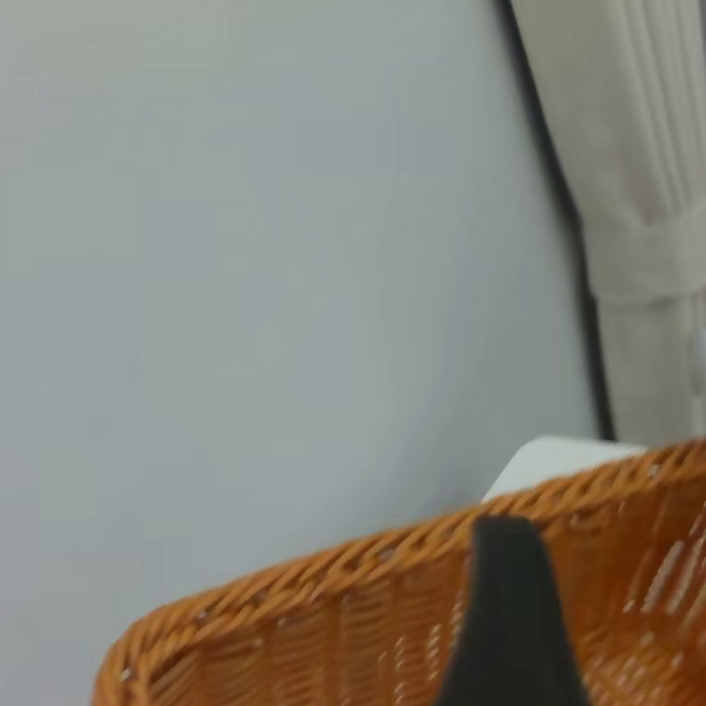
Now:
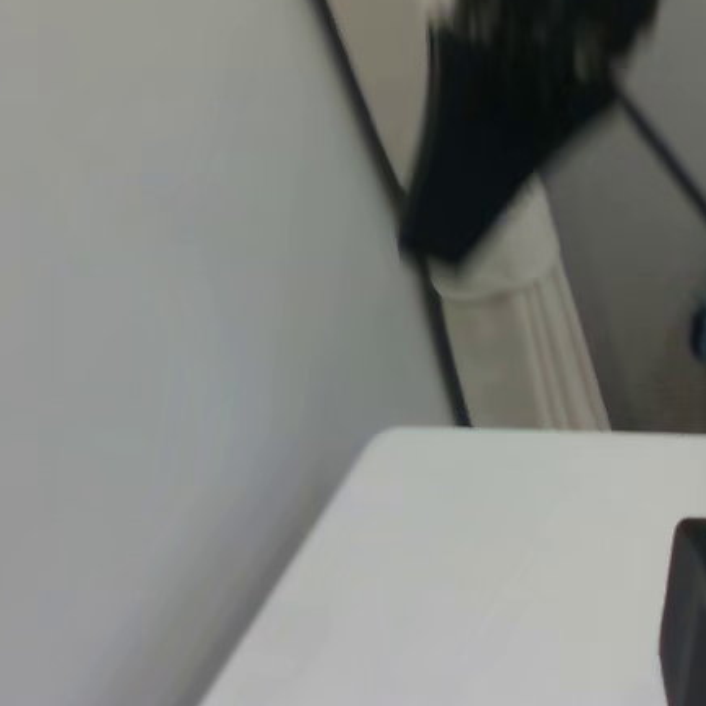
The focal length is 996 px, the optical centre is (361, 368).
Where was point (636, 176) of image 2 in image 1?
out of view
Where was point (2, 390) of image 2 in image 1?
[167, 366]
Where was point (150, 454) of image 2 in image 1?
[302, 440]
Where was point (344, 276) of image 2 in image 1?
[503, 272]
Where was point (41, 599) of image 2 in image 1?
[189, 578]
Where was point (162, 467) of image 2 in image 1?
[311, 454]
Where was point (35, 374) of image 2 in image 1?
[198, 351]
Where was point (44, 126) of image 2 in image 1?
[226, 102]
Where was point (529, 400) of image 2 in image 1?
[684, 414]
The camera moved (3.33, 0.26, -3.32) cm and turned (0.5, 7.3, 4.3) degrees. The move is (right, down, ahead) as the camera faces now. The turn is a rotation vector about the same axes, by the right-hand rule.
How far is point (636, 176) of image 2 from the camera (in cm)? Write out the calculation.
Match in image 1: out of view, so can't triangulate
Depth by eye ≈ 180.8 cm
